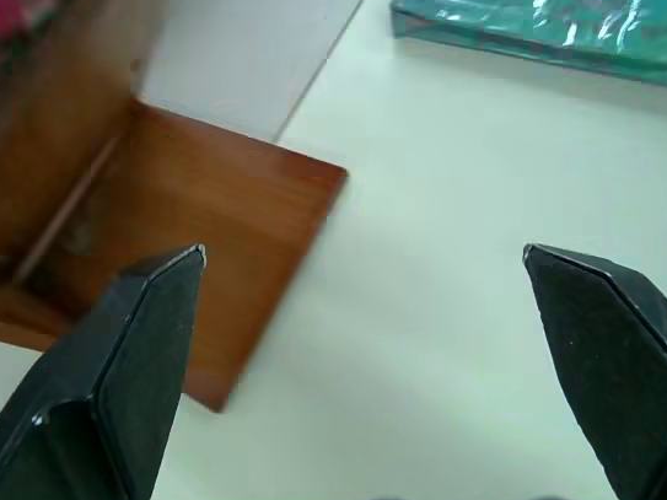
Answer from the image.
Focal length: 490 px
Prompt: How far apart are the point at (327, 235) and the point at (351, 59) in real space, point to point? A rough figure will do.
Response: ~6 inches

Prompt: What distance separates the point at (327, 235) from the camera? A rough figure will do.
Response: ~12 inches

Prompt: whats closer to the camera the point at (665, 477) or the point at (563, 326)
Response: the point at (665, 477)

Prompt: What's the 3D distance the point at (242, 202) to the point at (563, 326)? A rough figure will do.
Response: ~10 inches

Prompt: What is the distance between the camera and the point at (656, 96)? A rough figure will do.
Response: ~11 inches

Prompt: Please tell me the depth of the point at (351, 59) as seen from the camera. A rough figure will do.
Response: ~14 inches

Prompt: What's the distance to the point at (242, 202) from the camera position? A rough figure will do.
Response: ~13 inches

Prompt: how far is the point at (665, 477) from the point at (199, 252) in real life
A rough figure will do.
Response: ~3 inches

